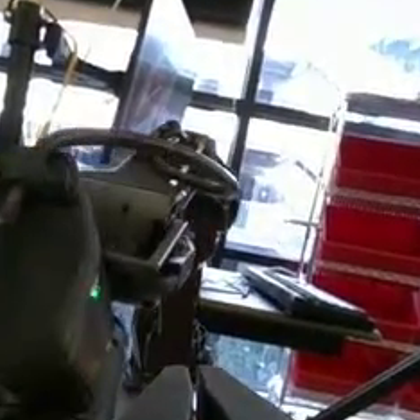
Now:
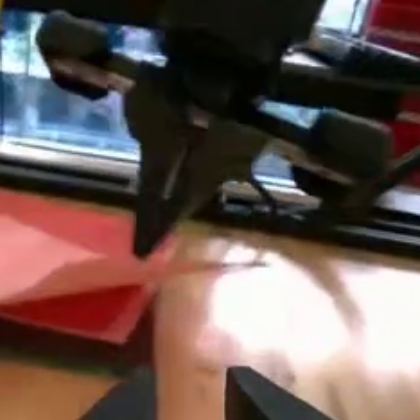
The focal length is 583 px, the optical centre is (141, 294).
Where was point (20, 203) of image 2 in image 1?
out of view
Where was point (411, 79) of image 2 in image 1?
[348, 325]
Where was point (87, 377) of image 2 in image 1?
out of view
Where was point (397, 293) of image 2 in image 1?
out of view
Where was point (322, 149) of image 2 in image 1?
out of view
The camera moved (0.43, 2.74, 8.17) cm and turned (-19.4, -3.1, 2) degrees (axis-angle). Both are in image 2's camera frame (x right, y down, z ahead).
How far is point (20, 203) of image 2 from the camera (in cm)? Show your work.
Same point in image 1: out of view, so can't triangulate
Depth by eye ~ 66.5 cm
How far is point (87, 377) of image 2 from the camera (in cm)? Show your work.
Same point in image 1: out of view, so can't triangulate
Depth by eye ~ 40.5 cm
